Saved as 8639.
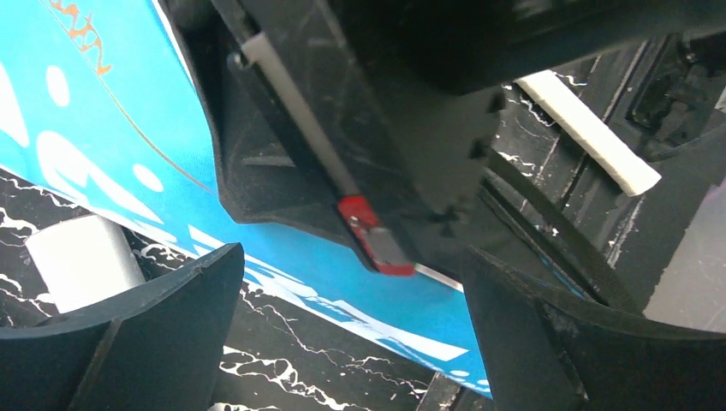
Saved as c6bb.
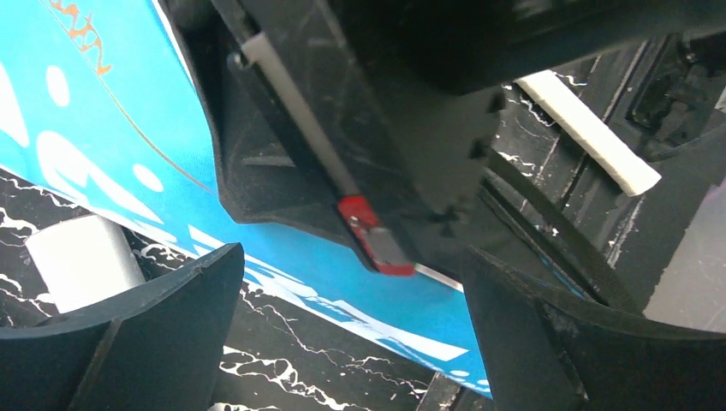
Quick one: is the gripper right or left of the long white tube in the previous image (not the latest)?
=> Left.
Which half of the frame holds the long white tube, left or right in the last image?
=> Right.
